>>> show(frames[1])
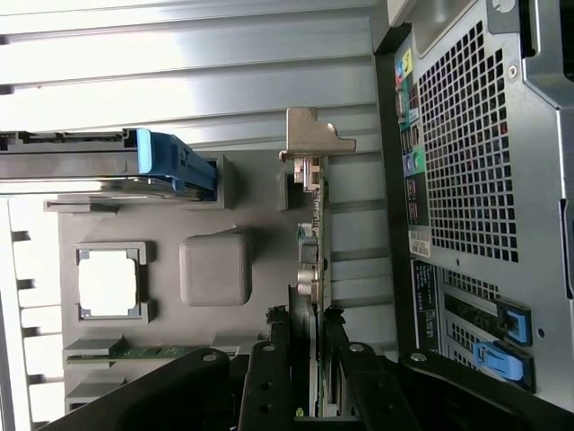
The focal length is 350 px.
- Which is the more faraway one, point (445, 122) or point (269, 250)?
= point (269, 250)
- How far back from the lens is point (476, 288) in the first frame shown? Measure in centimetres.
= 18.9
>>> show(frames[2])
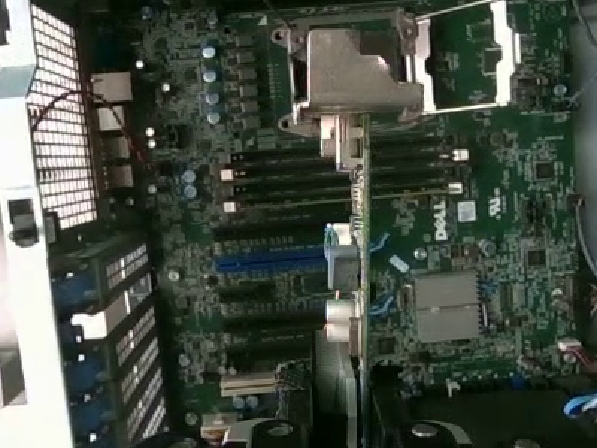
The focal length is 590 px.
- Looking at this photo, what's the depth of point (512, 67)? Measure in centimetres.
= 32.9
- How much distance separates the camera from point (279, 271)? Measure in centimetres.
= 39.3
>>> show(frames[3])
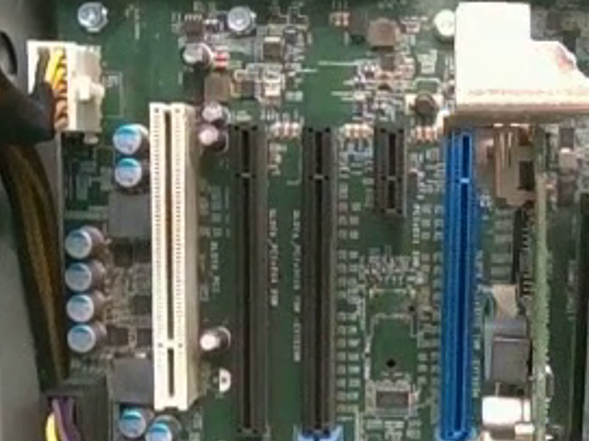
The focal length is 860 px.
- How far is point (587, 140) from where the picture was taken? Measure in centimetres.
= 24.1
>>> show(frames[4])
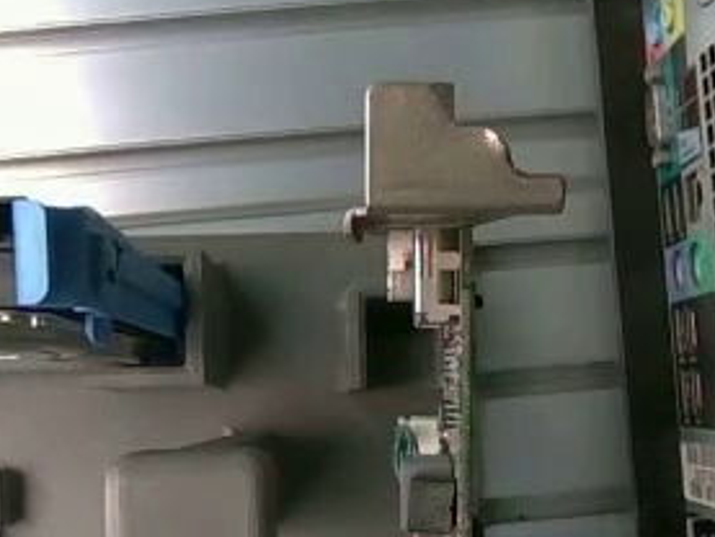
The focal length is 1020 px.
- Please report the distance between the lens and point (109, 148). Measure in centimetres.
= 32.7
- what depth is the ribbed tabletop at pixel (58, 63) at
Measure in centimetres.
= 33.1
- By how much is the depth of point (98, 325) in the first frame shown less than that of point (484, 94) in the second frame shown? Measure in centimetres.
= 10.9
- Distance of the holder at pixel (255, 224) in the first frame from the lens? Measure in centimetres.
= 28.6
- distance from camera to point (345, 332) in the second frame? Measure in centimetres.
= 14.5
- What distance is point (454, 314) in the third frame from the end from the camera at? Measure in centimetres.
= 39.3
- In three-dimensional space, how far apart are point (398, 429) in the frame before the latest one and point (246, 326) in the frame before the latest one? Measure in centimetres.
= 5.5
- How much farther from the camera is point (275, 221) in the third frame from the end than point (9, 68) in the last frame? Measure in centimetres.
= 5.6
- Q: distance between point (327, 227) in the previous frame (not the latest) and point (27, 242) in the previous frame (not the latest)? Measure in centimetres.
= 8.2
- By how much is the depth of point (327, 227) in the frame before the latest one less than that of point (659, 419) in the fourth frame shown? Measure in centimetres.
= 4.8
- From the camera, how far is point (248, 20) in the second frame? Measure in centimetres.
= 37.4
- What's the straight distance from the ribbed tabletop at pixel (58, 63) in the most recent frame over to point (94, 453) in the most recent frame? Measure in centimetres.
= 12.3
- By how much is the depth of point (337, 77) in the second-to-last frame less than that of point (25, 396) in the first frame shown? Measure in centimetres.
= 4.1
